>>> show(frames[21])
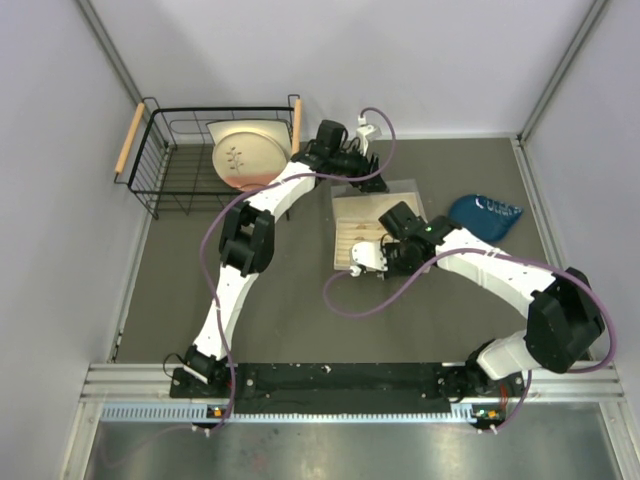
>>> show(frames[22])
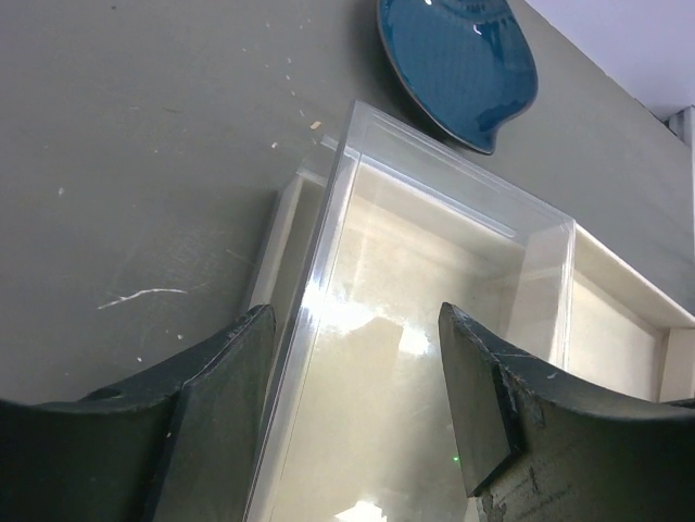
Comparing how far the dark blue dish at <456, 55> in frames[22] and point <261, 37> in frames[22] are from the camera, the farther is the dark blue dish at <456, 55> in frames[22].
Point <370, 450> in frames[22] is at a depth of 8 inches.
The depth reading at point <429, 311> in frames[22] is 9 inches.
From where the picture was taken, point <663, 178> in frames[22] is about 20 inches away.
